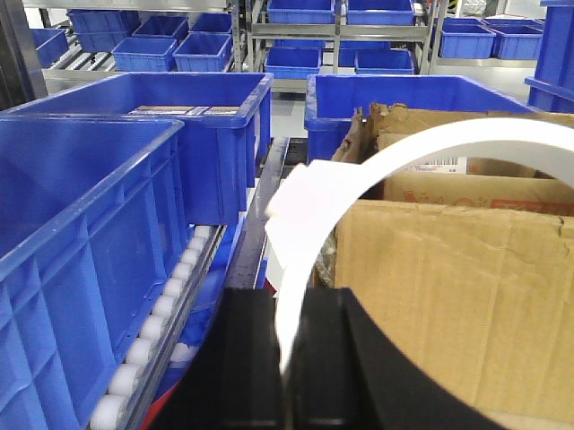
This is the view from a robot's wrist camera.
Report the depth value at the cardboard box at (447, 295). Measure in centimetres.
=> Roughly 29.7cm.
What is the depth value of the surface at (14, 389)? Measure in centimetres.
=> About 26.6cm.
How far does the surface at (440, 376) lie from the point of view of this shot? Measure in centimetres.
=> Approximately 31.8cm.
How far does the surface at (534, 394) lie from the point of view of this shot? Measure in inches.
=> Approximately 12.2in.
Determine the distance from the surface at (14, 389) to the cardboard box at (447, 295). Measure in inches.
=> The distance is about 10.8in.
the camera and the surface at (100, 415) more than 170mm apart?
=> yes
